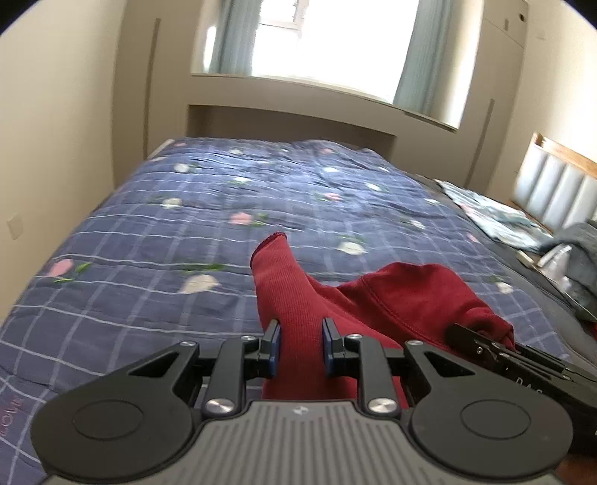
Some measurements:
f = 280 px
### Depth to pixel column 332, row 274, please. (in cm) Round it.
45 cm

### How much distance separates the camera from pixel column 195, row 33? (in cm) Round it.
113 cm

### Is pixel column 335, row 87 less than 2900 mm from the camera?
Yes

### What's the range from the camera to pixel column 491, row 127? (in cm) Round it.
164 cm

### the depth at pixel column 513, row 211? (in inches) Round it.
40 in

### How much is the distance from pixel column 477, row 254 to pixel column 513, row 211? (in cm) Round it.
73 cm

